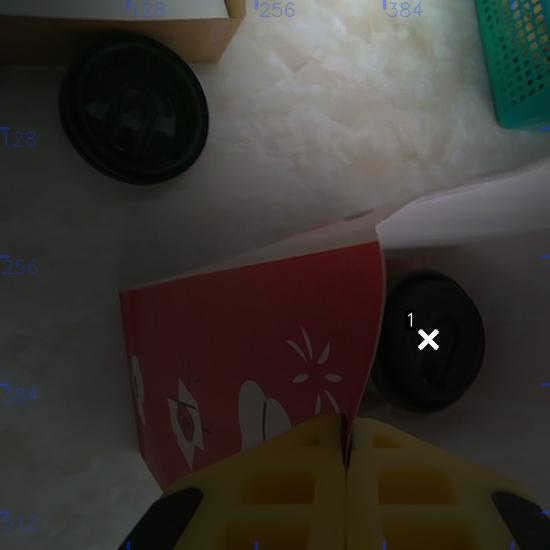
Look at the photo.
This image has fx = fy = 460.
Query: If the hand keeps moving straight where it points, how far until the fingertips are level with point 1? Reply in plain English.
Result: The forward offset of point 1 from the gripper's fingertips along the gripper's pointing direction is 15.4 cm.
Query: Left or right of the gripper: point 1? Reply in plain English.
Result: In the photo, point 1 is found to the right of the gripper.
